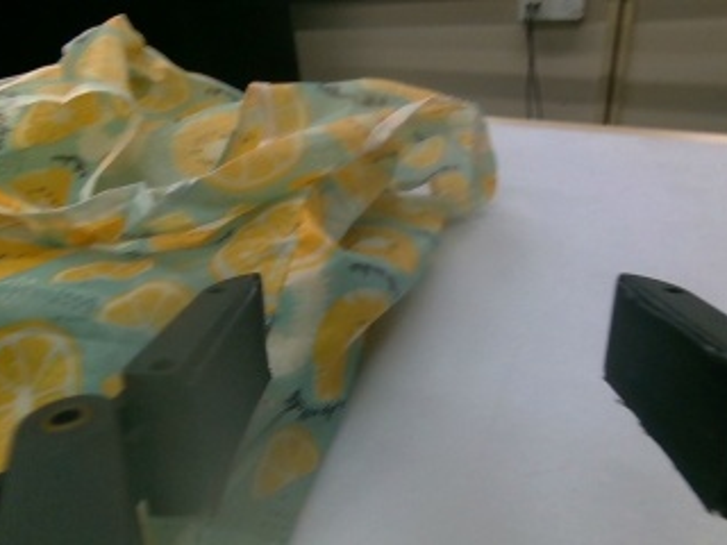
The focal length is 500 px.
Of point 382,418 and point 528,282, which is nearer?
point 382,418

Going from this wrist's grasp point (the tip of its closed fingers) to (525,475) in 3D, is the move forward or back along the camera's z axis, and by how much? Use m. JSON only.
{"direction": "forward", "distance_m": 0.065}

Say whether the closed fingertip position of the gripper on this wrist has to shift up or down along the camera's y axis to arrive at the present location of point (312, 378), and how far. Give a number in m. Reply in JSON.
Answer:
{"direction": "down", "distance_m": 0.034}

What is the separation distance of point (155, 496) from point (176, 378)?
1.8 centimetres

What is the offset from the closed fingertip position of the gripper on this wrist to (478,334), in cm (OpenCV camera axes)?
(4.1, 2.4, 12.7)

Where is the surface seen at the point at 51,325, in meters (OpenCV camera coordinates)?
(-0.106, 0.018, 0.173)

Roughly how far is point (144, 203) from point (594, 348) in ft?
0.653

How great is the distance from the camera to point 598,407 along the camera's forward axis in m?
0.194

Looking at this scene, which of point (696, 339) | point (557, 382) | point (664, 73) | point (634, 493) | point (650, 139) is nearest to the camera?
point (696, 339)

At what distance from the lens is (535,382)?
20.9 cm

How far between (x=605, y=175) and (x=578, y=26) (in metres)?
1.200

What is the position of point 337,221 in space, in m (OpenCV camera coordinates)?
(-0.011, -0.022, 0.217)

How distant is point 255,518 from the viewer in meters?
0.171

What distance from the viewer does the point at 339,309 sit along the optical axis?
0.198 m

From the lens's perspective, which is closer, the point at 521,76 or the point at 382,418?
the point at 382,418

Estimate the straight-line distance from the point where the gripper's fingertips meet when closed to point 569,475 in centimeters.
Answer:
10.9

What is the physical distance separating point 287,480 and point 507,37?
4.945 feet

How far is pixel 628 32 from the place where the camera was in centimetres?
127.1

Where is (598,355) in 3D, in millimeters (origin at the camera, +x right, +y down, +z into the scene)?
(105, 37, 215)

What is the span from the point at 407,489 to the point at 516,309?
10.9 centimetres

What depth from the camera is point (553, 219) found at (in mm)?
313

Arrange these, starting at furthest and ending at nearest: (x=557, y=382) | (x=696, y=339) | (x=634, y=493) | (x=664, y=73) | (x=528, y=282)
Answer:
(x=664, y=73) → (x=528, y=282) → (x=557, y=382) → (x=634, y=493) → (x=696, y=339)

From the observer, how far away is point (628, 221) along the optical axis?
29.7cm

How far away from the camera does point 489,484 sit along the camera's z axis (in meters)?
0.177

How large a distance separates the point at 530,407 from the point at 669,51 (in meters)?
1.439

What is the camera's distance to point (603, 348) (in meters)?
0.217

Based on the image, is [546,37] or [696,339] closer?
[696,339]
